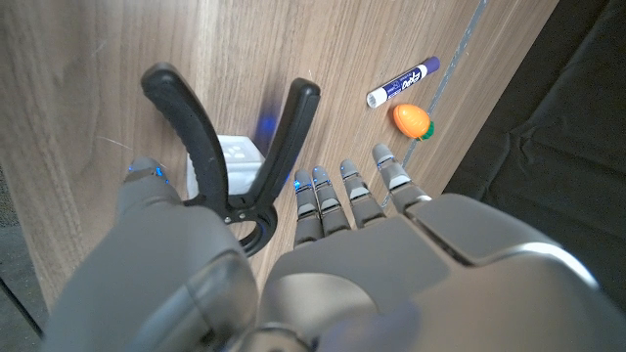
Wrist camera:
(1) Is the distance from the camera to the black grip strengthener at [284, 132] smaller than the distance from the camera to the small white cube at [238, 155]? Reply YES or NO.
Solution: YES
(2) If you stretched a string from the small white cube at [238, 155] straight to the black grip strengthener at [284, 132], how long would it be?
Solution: 2.0 inches
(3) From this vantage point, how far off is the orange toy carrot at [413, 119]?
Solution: 12.0 inches
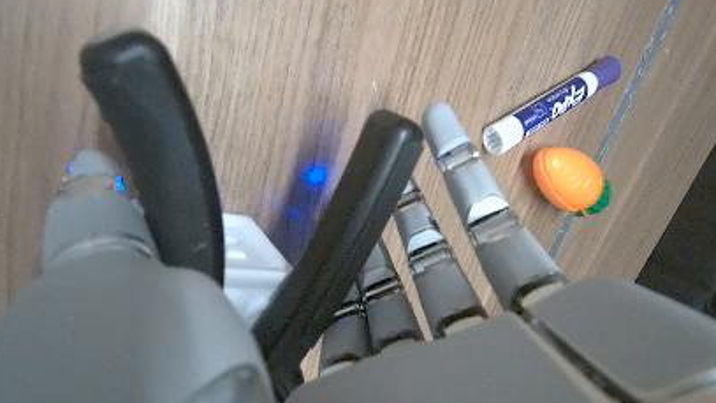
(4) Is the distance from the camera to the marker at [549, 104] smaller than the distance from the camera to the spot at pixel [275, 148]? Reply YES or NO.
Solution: NO
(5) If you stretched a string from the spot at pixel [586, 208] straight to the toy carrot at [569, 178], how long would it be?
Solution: 2.3 inches
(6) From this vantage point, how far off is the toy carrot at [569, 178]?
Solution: 11.2 inches
